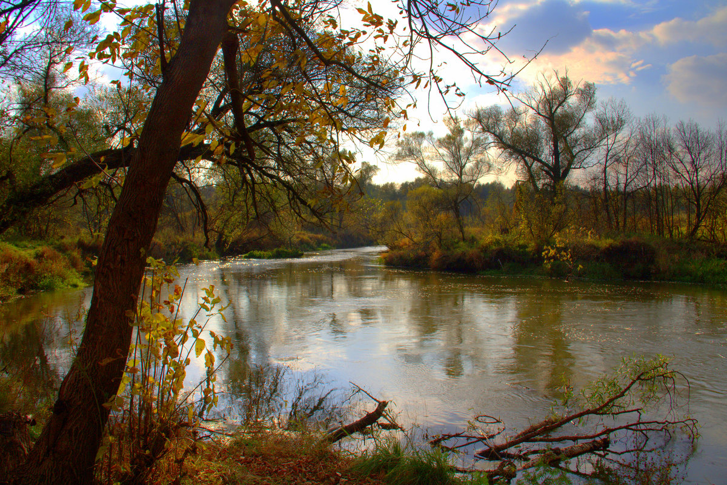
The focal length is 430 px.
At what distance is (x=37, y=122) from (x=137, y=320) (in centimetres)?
158

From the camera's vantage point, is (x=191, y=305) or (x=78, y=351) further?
(x=191, y=305)

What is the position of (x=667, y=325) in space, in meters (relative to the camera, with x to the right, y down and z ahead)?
(7.15, 1.96, 10.00)

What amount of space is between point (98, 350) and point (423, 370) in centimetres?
559

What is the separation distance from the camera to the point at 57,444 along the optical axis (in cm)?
210

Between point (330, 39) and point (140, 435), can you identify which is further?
point (330, 39)

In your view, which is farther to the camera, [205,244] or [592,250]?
[592,250]

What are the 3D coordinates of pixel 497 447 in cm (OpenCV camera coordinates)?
(127, 193, 402)

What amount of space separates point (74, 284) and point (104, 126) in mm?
14301

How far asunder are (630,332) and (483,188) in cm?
6258

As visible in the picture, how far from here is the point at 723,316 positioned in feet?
36.3

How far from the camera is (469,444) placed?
414cm

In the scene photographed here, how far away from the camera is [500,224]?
25359 mm

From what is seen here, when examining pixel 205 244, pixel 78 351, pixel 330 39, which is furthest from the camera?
pixel 205 244

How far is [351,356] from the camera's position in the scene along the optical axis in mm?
7766

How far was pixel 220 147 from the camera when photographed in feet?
7.63

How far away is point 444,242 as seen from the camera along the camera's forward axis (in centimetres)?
2666

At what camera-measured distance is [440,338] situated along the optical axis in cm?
909

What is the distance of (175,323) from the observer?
244 centimetres

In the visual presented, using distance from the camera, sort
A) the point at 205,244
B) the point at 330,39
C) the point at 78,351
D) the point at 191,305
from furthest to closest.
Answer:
the point at 191,305 > the point at 205,244 > the point at 330,39 > the point at 78,351

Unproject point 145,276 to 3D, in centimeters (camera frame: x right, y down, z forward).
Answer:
(-136, 21, 267)

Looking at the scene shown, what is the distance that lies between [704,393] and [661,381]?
5.73ft

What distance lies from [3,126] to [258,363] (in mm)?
5803
